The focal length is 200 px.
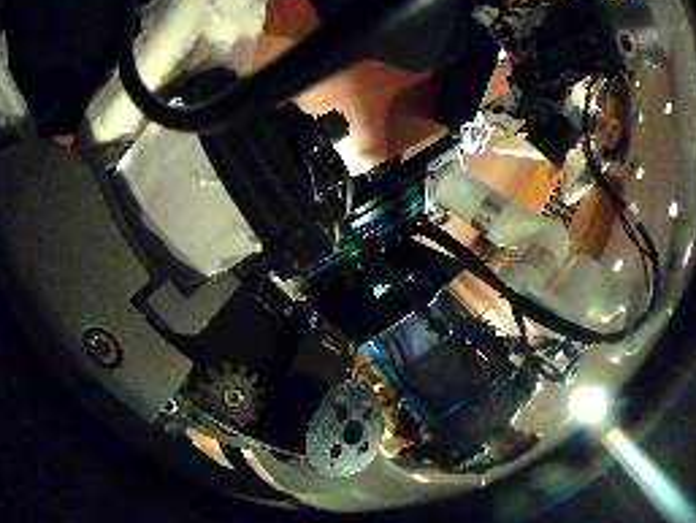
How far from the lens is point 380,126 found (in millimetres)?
195

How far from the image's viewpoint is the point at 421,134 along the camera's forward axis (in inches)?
9.29

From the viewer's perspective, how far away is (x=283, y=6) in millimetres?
61

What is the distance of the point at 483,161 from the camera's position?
1.98 meters

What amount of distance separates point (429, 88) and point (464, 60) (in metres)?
0.08

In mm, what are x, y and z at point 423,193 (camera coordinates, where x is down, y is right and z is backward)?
(-142, 177, -449)

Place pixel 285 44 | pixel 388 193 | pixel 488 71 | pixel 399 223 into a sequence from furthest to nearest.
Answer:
pixel 399 223 → pixel 388 193 → pixel 488 71 → pixel 285 44

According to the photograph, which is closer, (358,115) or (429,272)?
(358,115)

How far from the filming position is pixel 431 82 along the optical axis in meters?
0.17

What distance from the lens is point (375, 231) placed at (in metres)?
0.46

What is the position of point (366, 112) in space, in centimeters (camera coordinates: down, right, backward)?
(-14.9, 2.2, -17.4)

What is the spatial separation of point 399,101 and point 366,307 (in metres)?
0.44

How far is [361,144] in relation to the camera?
8.07 inches

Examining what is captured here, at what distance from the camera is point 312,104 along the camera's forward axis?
5.63 inches

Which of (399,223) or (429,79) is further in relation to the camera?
(399,223)

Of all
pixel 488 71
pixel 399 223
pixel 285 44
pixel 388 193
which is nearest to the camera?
pixel 285 44

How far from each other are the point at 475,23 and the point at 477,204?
32.7 centimetres

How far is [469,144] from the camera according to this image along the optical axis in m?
1.27

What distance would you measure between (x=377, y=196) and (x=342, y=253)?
0.492 feet

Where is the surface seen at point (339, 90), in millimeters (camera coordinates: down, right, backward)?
(-150, -7, -141)

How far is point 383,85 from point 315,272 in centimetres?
39.1

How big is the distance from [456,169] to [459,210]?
93 mm

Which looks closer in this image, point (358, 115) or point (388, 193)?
point (358, 115)
